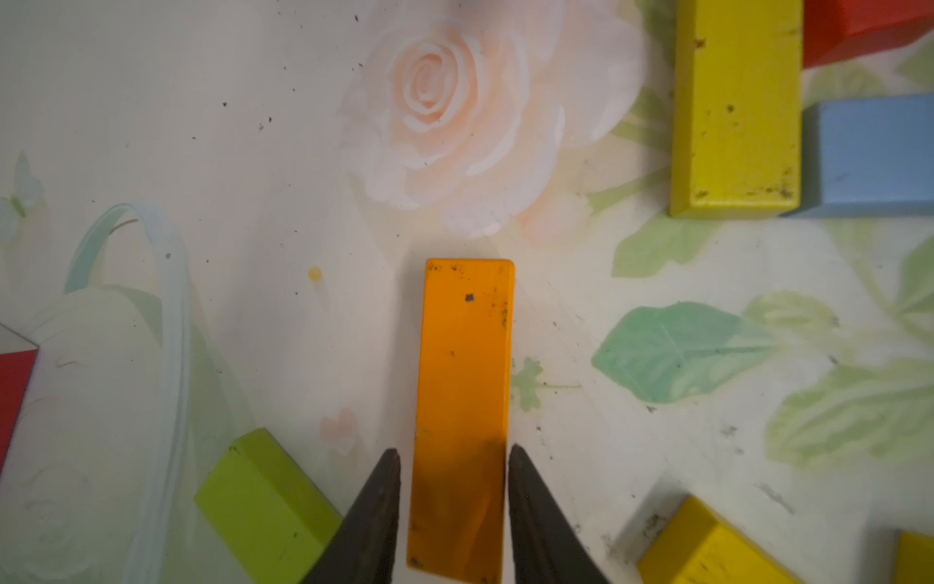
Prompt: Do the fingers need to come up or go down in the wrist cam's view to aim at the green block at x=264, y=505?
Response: Down in the wrist-cam view.

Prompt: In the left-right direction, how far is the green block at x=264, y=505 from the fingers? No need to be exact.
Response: I'd say 7 centimetres to the left.

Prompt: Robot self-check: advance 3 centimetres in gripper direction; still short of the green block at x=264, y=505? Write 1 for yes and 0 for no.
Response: 0

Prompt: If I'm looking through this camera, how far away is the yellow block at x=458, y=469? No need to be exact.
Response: 10 centimetres.

